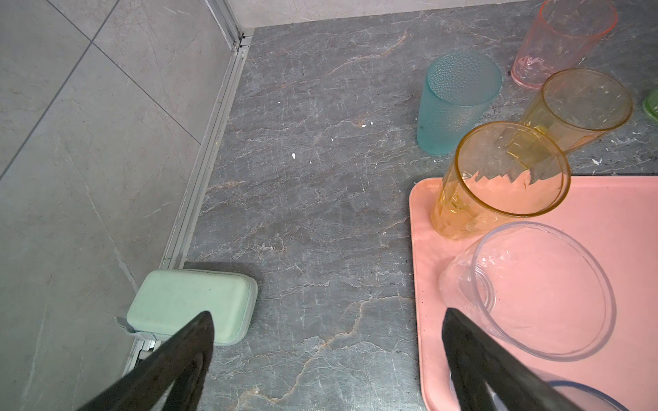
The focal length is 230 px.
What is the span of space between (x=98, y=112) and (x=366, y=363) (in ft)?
1.515

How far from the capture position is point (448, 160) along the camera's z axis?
13.73 inches

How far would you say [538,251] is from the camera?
18.6 cm

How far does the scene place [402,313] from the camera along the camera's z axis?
0.286 meters

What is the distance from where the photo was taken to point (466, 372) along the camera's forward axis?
0.253 ft

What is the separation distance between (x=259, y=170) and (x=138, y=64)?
23.8 centimetres

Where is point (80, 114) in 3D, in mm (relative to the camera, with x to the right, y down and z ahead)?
(-316, -96, 290)

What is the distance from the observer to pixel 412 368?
0.265m

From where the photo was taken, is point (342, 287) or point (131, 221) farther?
point (131, 221)

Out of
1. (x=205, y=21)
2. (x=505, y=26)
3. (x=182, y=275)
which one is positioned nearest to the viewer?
(x=182, y=275)

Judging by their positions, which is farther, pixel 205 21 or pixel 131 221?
pixel 205 21

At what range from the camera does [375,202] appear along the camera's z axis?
342 mm

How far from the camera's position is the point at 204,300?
0.286 meters

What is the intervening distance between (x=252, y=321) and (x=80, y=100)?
34.5 cm

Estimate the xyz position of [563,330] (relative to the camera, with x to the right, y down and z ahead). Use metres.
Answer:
(0.166, 0.090, 0.163)

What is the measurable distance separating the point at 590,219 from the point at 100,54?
0.669 meters

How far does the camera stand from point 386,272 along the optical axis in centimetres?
30.6

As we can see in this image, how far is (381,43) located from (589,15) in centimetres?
29.7

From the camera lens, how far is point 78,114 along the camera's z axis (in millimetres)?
288

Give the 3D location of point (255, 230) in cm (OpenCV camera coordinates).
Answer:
(-11.4, 5.0, 35.6)

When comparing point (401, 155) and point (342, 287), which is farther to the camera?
point (401, 155)

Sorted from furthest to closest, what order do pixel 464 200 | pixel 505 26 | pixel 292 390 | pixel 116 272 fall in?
pixel 505 26 > pixel 116 272 > pixel 292 390 > pixel 464 200

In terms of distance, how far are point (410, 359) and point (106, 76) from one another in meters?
0.526
